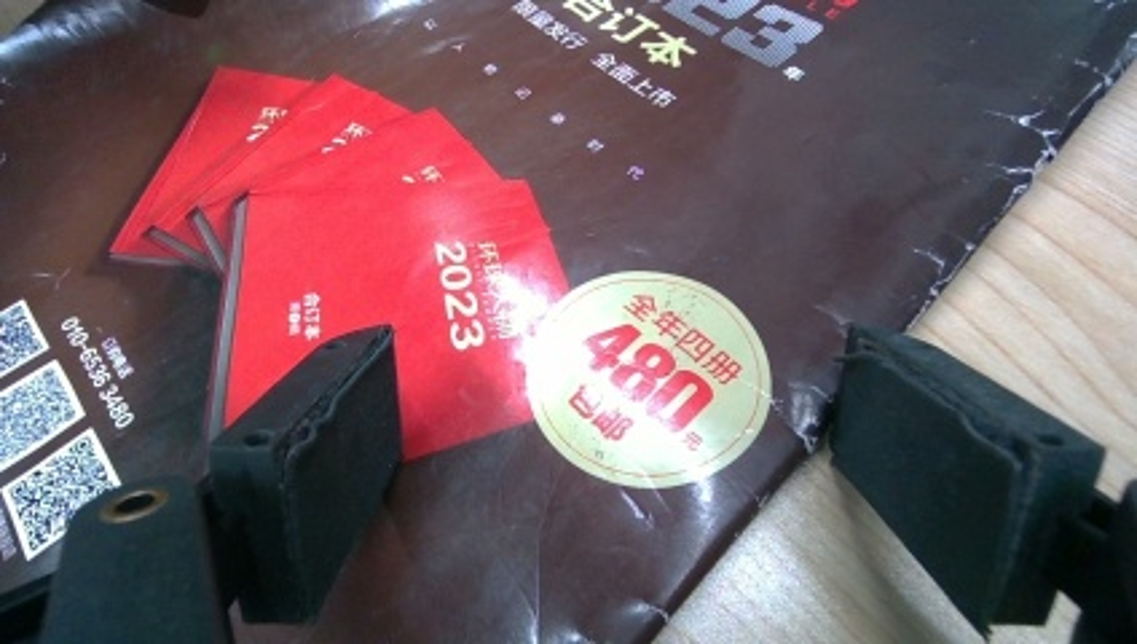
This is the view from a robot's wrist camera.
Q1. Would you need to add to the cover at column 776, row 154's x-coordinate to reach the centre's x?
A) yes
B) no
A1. B

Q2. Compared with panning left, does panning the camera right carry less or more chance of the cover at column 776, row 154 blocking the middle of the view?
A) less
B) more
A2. B

